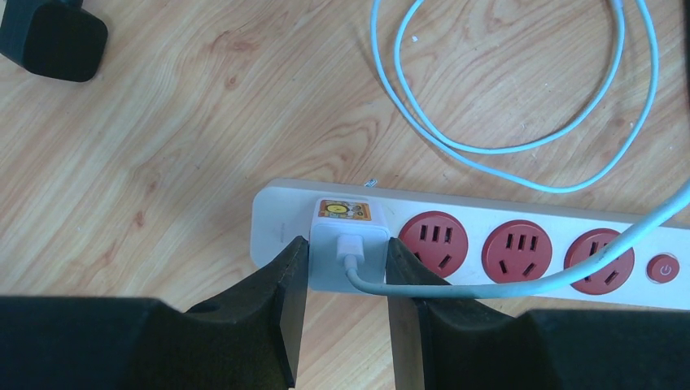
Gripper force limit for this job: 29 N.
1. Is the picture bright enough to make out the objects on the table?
Yes, it is well lit
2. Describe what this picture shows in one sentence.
A black gripper holds a white plug with a light blue cable over a white power strip with red sockets on a wooden surface.
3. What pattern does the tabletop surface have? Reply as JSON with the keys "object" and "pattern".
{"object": "tabletop", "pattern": "wood grain"}
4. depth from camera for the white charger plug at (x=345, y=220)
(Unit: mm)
138
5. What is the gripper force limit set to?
29 N
